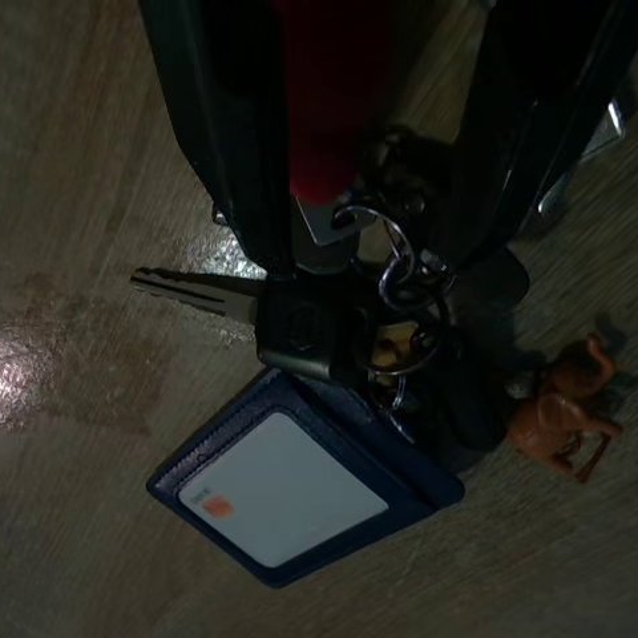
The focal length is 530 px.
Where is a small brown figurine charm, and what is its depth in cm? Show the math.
Position in the image: (548, 425)
Opposite edges: (541, 461), (611, 359)
Size in pixels = sqrt((611 - 541)**2 + (461 - 359)**2) = 124 px
Physical size ~ 3.3 cm
Distance from the camera = focal length * physical size / size in pixels = 530 * 3.3 / 124 = 14.1 cm
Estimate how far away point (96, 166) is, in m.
0.137
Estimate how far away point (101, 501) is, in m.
0.218
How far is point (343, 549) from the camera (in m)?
0.186
